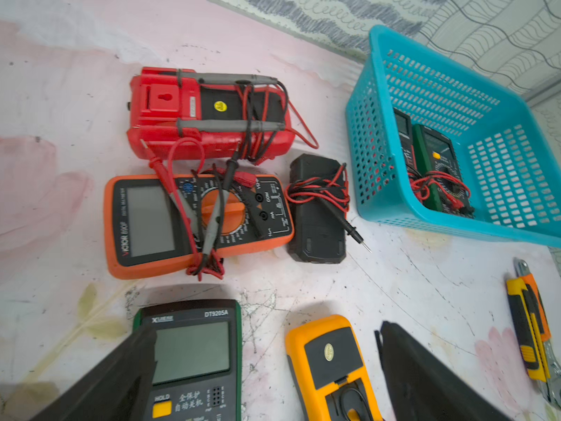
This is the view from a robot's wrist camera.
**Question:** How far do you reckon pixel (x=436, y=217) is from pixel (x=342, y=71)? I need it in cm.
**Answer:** 32.6 centimeters

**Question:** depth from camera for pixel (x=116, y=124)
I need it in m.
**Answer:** 0.247 meters

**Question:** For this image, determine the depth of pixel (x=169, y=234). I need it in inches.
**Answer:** 7.7 inches

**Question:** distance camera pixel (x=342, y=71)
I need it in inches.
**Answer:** 17.4 inches

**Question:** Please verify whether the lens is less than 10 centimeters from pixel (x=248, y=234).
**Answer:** no

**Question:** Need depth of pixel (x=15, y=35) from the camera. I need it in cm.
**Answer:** 23.3 centimeters

